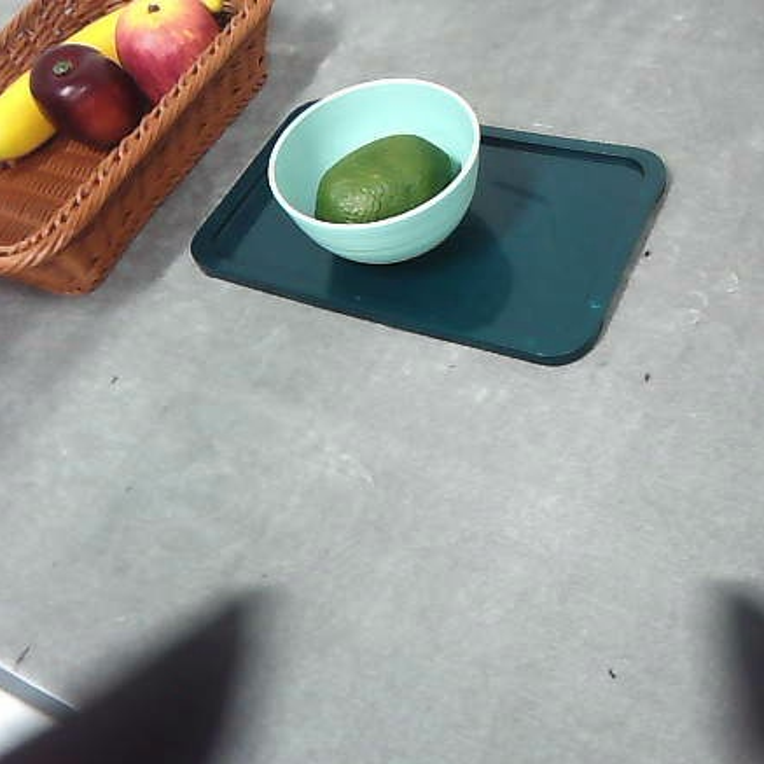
Q1. Would a finger opening of 30 centimeters be wide enough for the pale turquoise ceramic bowl at (373, 238)?
A1. Yes.

Q2. Relative to the yellow banana, tell me if the pale turquoise ceramic bowl at (373, 238) is right or left in the image.
A2. Right.

Q3. Looking at the picture, would you say the yellow banana is left or right of the oval avocado?
A3. Left.

Q4. As seen in the frame, should the yellow banana be carried up or down to reach the pale turquoise ceramic bowl at (373, 238)?
A4. Down.

